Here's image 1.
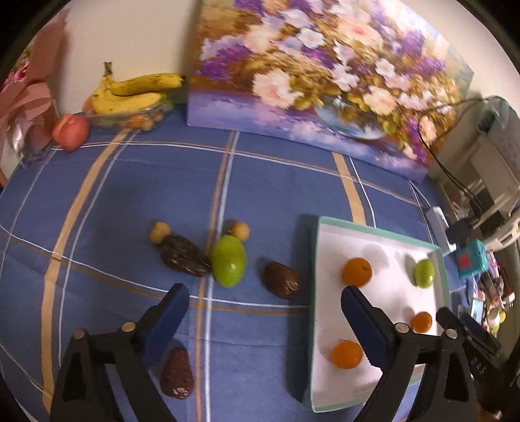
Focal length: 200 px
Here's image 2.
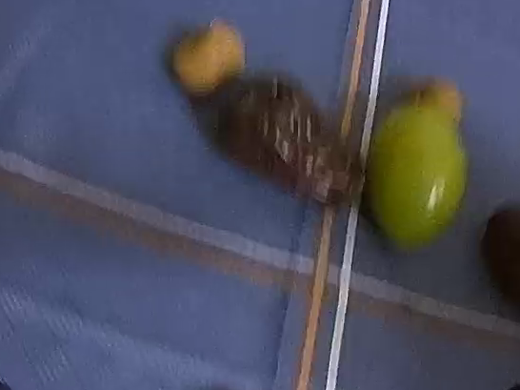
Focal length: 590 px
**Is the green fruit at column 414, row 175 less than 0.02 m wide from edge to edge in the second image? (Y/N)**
N

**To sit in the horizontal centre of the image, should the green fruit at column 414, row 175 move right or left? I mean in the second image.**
left

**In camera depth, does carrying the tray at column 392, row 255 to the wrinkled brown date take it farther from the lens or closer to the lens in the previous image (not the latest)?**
closer

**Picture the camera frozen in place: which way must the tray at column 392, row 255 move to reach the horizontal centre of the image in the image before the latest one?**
left

